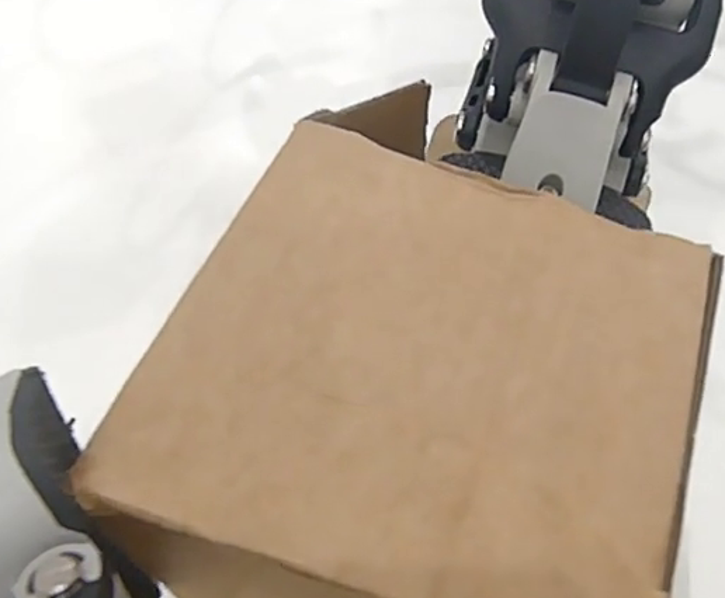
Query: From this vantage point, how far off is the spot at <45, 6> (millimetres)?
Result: 306 millimetres
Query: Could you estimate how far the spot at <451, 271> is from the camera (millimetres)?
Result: 116 millimetres
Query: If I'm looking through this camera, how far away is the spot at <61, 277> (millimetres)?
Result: 217 millimetres
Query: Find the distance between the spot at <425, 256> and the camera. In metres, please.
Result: 0.118 metres
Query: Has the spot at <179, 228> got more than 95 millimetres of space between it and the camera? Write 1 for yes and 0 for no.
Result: 1
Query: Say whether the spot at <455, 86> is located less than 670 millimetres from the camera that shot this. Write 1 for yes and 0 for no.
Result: 1
